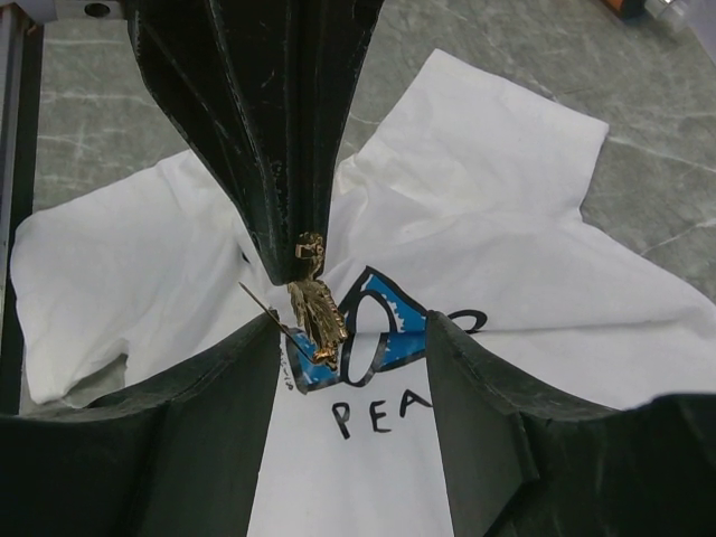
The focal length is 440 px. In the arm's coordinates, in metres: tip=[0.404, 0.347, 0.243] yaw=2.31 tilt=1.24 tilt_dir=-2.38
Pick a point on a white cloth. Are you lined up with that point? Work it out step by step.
White cloth: pixel (455, 217)
Going straight down, the gripper lands at: (350, 320)
Offset right in the image ≈ 0.061 m
Offset up in the image ≈ 0.130 m
Image right, in the arm's axes = (cos(yaw), sin(yaw)) = (cos(2.31), sin(2.31)) = (-0.674, 0.739)
Image up, in the arm's axes = (-sin(yaw), cos(yaw)) = (-0.739, -0.674)
Move = offset right × image right + offset up × image up = 0.061 × (-0.674, 0.739) + 0.130 × (-0.739, -0.674) = (-0.137, -0.043) m
Target = tip + move = (0.404, 0.347) + (-0.137, -0.043) = (0.267, 0.304) m
Distance to move = √((-0.137)² + (-0.043)²) = 0.144 m
Lined up (within 0.02 m)? 0.144 ≥ 0.02, so no
